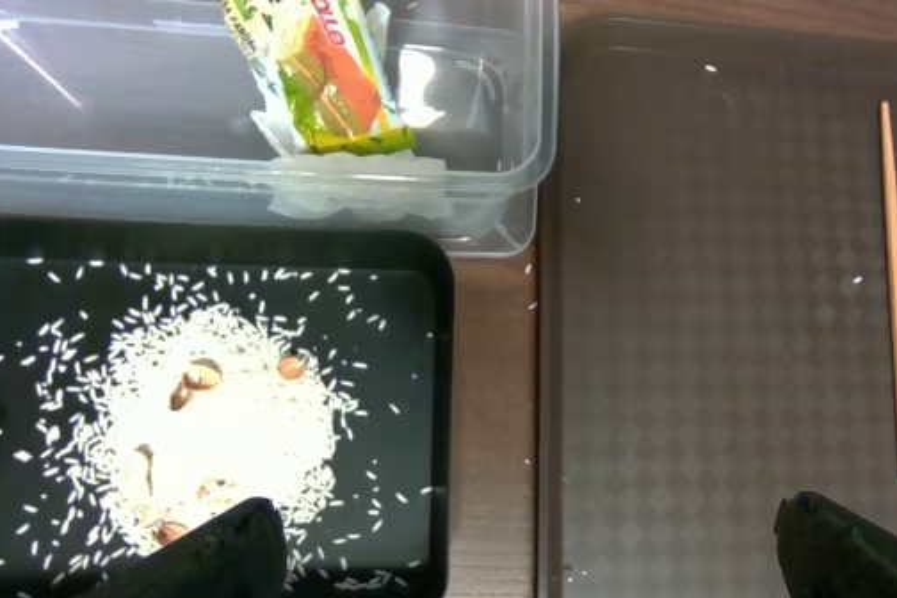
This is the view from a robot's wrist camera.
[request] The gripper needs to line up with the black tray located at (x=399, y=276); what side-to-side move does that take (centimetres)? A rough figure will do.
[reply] Left by 7 cm.
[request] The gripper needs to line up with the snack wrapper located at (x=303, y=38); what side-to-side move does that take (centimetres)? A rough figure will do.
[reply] Left by 10 cm.
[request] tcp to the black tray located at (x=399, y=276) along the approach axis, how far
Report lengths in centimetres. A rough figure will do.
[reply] 23 cm.
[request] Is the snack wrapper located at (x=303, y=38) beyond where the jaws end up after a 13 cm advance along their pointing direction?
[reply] Yes.
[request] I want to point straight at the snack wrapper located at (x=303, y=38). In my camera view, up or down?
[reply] Up.
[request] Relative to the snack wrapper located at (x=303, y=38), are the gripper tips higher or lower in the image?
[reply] Lower.
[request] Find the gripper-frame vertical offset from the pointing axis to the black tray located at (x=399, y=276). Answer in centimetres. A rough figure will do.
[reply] Down by 5 cm.
